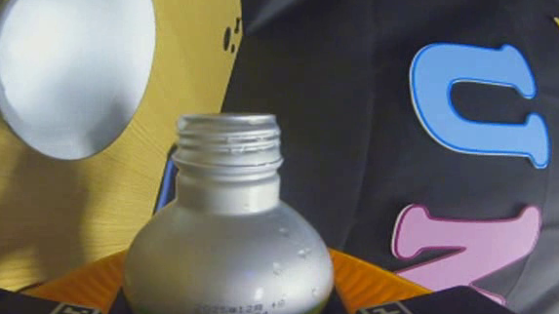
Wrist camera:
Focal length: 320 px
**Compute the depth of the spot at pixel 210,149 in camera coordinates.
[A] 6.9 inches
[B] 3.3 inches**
B

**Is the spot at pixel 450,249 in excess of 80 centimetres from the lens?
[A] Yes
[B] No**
B

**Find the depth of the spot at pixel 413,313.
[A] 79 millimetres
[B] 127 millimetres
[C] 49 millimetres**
A

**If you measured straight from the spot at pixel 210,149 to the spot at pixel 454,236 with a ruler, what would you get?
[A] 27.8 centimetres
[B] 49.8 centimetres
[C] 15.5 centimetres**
B

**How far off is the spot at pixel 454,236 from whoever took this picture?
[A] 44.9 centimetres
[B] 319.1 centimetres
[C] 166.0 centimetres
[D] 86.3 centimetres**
A

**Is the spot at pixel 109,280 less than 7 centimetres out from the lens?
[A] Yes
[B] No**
B

